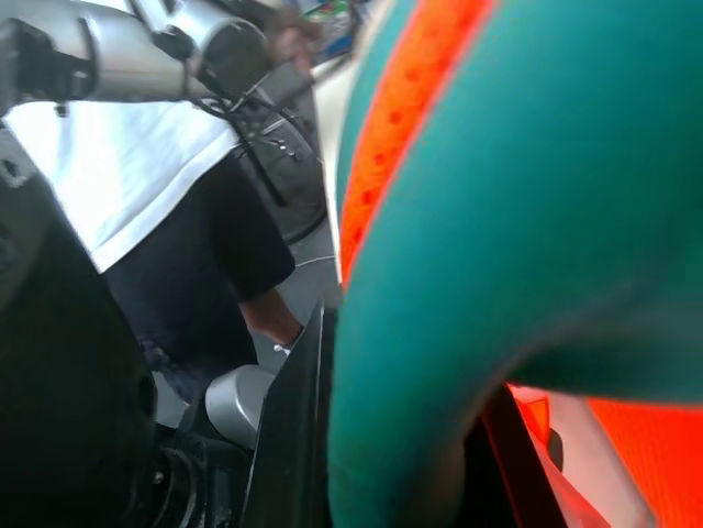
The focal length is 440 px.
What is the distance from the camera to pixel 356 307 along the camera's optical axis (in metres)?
0.055

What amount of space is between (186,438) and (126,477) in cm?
12.4

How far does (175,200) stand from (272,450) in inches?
23.93

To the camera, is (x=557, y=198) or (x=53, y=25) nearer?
(x=557, y=198)

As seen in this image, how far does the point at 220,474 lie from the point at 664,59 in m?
0.374

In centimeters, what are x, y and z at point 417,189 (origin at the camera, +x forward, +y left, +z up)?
(5.0, -0.8, 0.9)

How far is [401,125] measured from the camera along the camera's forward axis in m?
0.059

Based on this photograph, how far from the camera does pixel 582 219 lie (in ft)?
0.159

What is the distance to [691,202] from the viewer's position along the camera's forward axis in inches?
1.98

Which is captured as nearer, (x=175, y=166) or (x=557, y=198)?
(x=557, y=198)

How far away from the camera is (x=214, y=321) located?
0.743 meters

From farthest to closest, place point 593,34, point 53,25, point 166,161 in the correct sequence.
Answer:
point 166,161 → point 53,25 → point 593,34

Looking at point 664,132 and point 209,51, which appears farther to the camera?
point 209,51

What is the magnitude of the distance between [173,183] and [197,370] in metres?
0.331

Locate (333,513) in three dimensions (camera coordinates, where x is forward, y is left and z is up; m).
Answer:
(0.056, 0.002, -0.032)

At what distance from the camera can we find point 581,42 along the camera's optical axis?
44 millimetres

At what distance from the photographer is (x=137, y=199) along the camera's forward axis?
0.600 m

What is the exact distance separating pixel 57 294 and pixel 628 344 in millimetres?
234

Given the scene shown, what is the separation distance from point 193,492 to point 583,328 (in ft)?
1.059

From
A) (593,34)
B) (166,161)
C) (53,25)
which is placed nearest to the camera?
(593,34)

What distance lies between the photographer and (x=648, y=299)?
0.191ft

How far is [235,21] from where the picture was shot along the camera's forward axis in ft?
1.221

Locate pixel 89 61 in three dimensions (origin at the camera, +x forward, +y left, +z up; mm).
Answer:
(312, 186, 147)
